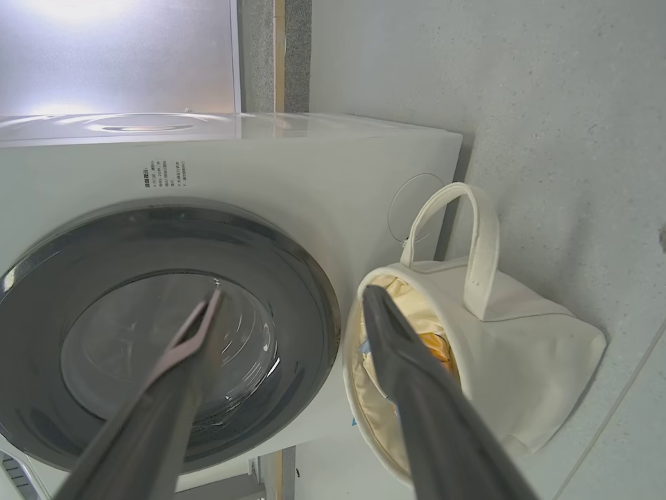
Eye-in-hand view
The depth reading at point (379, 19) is 74.9 centimetres.
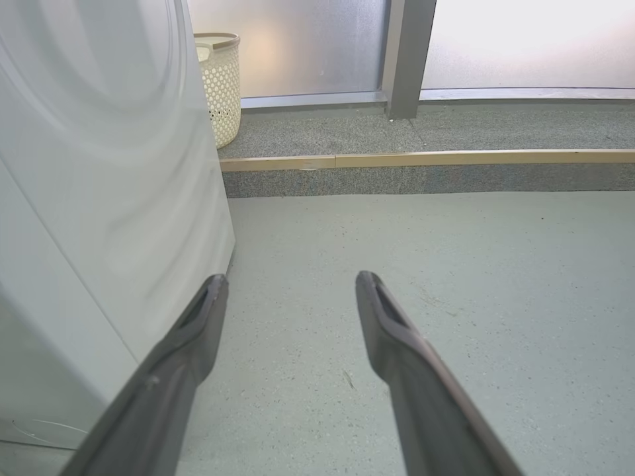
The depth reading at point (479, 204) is 89.7 centimetres.
